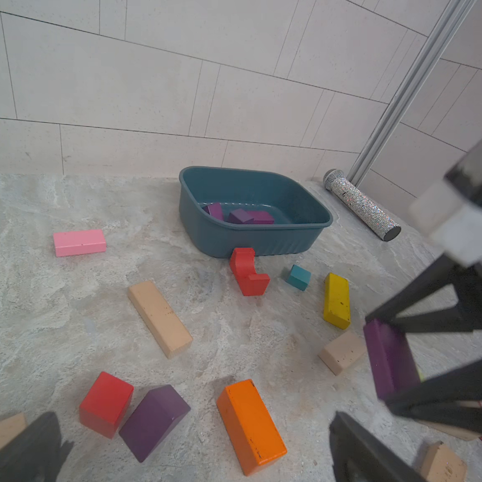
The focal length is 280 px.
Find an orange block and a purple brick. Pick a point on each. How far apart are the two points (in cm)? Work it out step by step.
Orange block: at (255, 439), depth ≈ 21.9 cm
Purple brick: at (161, 409), depth ≈ 21.7 cm
Difference in the image plane ≈ 7.7 cm
Depth difference = 21.9 − 21.7 = 0.2 cm
Distance = √(difference in the image plane² + depth difference²) = √(7.7² + 0.2²) = 7.7 cm
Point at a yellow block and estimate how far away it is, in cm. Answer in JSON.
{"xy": [336, 285], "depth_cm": 40.6}
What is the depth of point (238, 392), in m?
0.24
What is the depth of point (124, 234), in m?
0.40
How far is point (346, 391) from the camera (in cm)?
29.7
